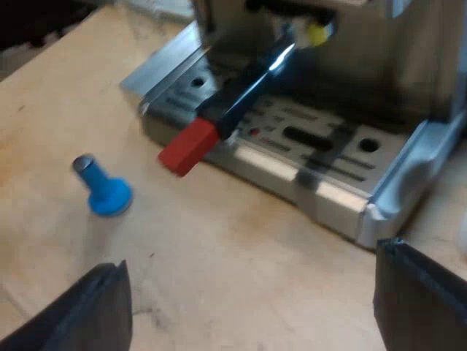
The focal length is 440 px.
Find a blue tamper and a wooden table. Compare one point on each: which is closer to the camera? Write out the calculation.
Blue tamper: at (105, 191), depth ≈ 48.7 cm
Wooden table: at (219, 255), depth ≈ 44.1 cm
Depths: 44.1 < 48.7
Closer to the camera: wooden table
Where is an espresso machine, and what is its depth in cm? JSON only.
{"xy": [351, 66], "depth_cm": 44.3}
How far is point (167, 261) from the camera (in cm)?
45.1
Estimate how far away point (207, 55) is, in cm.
56.1
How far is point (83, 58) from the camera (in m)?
0.733
